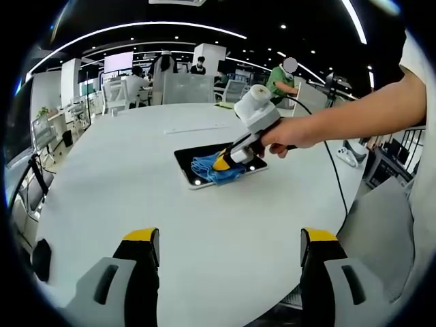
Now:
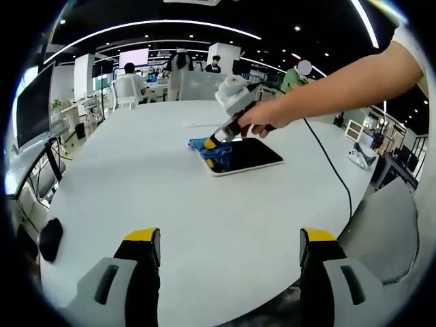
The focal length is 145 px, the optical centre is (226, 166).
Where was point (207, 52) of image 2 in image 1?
[192, 53]
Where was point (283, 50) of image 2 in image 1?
[269, 49]
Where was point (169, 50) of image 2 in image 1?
[155, 52]
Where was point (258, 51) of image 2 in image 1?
[244, 50]
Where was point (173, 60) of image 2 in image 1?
[157, 62]
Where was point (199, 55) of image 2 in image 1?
[184, 56]
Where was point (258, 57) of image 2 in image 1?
[244, 57]
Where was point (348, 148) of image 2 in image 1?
[337, 147]
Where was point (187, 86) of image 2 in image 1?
[171, 88]
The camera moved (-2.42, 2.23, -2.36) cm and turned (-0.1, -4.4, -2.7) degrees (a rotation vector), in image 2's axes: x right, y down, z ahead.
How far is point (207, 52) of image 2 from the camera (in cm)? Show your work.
In image 1: (192, 53)
Lens distortion: too large to triangulate
Depth by eye ≈ 486.4 cm
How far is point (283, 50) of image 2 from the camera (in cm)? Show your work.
In image 1: (269, 49)
Lens distortion: too large to triangulate
Depth by eye ≈ 409.0 cm
